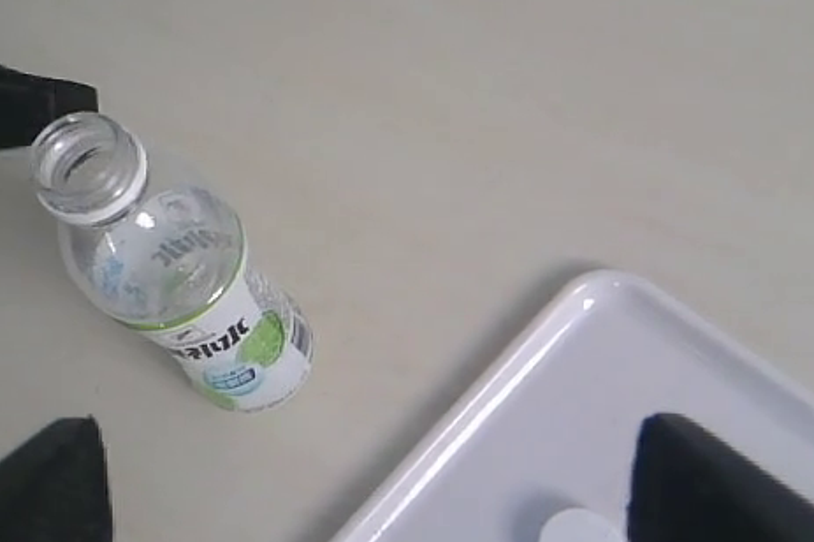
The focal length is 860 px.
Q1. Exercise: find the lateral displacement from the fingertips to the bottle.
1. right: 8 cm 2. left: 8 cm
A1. 2

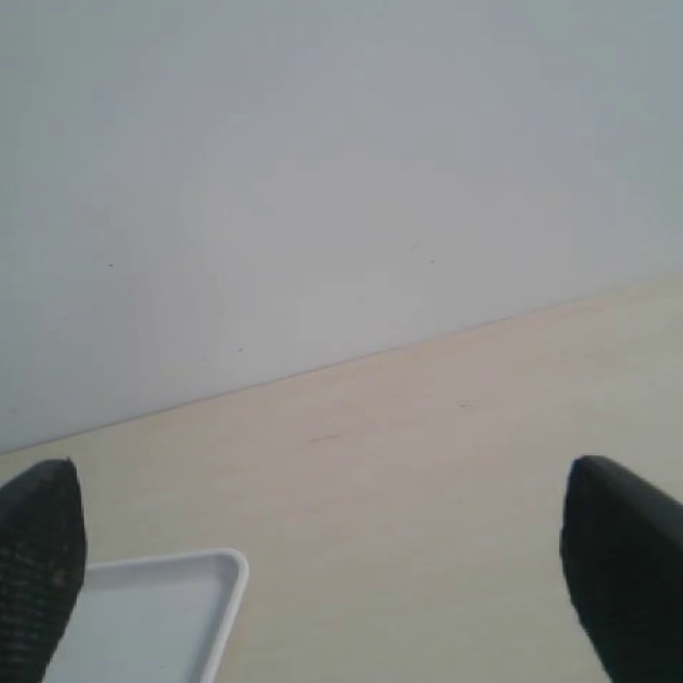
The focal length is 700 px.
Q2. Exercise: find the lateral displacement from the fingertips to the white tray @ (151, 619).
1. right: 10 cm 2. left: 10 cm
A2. 2

